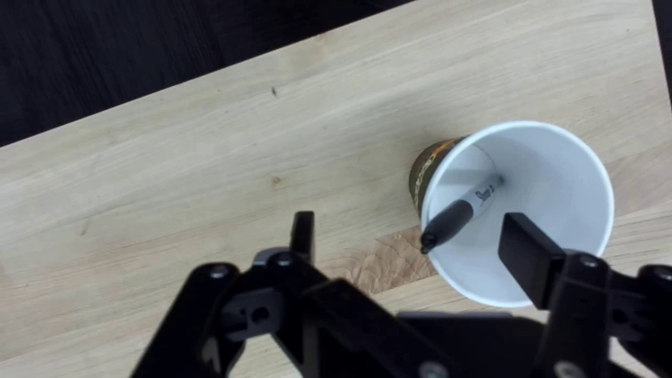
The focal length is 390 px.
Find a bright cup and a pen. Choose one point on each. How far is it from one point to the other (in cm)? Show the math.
Bright cup: at (548, 183), depth ≈ 20.6 cm
Pen: at (457, 215), depth ≈ 18.3 cm
Difference across the image ≈ 5.8 cm
Depth difference = 20.6 - 18.3 = 2.3 cm
Straight-line distance = √(difference across the image² + depth difference²) = √(5.8² + 2.3²) = 6.2 cm
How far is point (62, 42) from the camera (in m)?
1.10
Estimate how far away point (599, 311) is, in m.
0.09
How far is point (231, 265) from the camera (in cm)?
11.5
